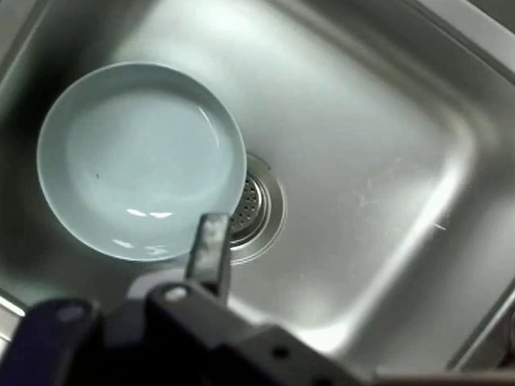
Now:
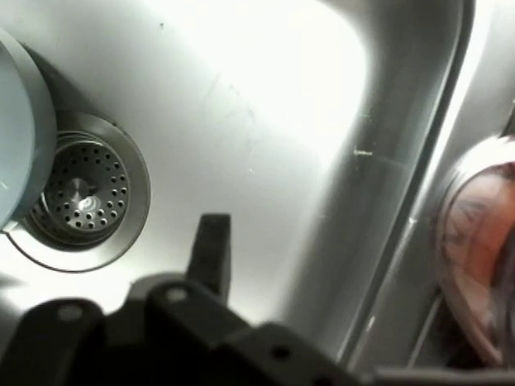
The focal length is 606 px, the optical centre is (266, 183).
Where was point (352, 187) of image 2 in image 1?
[426, 249]
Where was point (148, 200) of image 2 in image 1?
[283, 228]
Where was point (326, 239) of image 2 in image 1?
[400, 277]
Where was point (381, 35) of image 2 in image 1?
[469, 157]
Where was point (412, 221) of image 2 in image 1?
[506, 314]
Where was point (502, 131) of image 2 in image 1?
out of view
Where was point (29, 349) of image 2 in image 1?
on the gripper
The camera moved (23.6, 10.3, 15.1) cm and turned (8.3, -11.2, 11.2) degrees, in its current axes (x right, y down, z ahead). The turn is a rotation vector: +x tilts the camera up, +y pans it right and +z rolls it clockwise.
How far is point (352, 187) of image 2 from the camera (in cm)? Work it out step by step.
Match in image 1: (426, 249)
Lens distortion: small
With the camera's turn undone = (426, 249) rotated by (-8.3, 11.2, -11.2) degrees = (587, 300)
Parallax in x = 587 - 352 = 235 px
Pixels from centre = 587 - 266 = 321 px
Depth = (focal length * move right - pixels from centre * move ahead) / parallax = (606 * 23.6 - 321 * 15.1) / 235 = (14301.6 - 4847.1) / 235 = 9454.5 / 235 = 40.2 cm
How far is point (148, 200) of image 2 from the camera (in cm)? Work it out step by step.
Match in image 1: (283, 228)
Lens distortion: small
With the camera's turn undone = (283, 228) rotated by (-8.3, 11.2, -11.2) degrees = (423, 304)
Parallax in x = 423 - 148 = 275 px
Pixels from centre = 423 - 266 = 157 px
Depth = (focal length * move right - pixels from centre * move ahead) / parallax = (606 * 23.6 - 157 * 15.1) / 275 = (14301.6 - 2370.7) / 275 = 11930.9 / 275 = 43.4 cm
